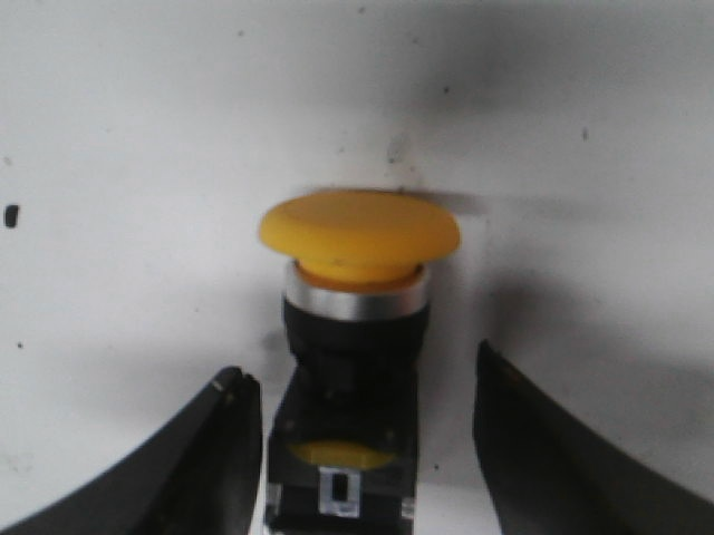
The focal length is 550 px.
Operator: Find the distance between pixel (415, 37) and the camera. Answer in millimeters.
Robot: 112 mm.
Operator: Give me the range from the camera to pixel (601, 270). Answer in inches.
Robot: 4.8 in.
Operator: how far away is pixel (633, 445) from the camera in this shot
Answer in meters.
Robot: 0.134 m.
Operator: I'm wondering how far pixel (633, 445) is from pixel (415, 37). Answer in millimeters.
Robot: 108 mm.
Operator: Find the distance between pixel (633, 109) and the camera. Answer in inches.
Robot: 4.4 in.
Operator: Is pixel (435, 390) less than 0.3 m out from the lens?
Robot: Yes.
